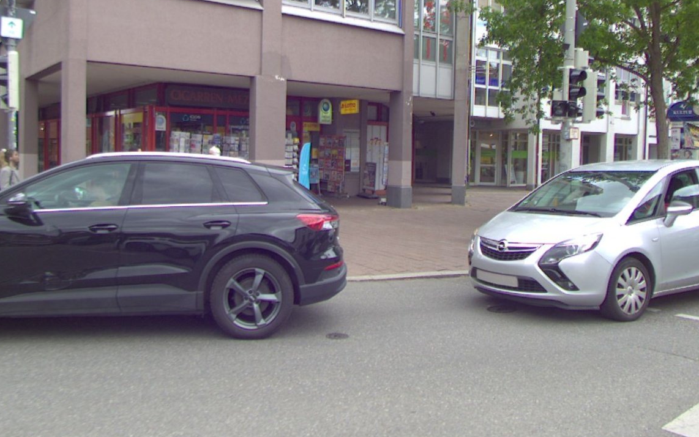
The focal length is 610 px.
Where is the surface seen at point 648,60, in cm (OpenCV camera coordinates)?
(812, -414, 1683)

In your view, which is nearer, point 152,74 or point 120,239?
point 120,239

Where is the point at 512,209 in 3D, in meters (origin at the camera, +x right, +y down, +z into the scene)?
(1.98, -0.12, 7.58)

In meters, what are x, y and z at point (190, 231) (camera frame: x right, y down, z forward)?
(-1.39, 0.11, 5.24)

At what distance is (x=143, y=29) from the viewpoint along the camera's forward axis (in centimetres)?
1262

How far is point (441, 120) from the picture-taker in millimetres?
34230

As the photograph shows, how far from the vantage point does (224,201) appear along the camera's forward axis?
538 centimetres

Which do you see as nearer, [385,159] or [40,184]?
[40,184]

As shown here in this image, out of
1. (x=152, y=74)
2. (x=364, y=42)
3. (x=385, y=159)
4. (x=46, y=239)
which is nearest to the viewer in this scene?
(x=46, y=239)

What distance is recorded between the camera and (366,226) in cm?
1333

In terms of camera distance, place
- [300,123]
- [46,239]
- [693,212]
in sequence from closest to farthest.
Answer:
[46,239], [693,212], [300,123]

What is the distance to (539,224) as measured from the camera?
6.67 meters

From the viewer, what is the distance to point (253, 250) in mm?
5443

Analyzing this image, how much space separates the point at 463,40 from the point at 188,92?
880cm

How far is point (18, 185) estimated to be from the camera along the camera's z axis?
507cm

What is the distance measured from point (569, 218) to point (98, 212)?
15.6 feet

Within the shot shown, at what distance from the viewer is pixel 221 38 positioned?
1371cm

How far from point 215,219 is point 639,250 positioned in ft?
14.8

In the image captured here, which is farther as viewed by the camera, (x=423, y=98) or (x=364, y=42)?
(x=423, y=98)

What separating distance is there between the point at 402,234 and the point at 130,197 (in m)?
7.60

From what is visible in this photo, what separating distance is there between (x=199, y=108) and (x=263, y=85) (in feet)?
9.00

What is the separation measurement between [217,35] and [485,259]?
9319 millimetres

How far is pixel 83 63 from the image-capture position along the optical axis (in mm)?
11822
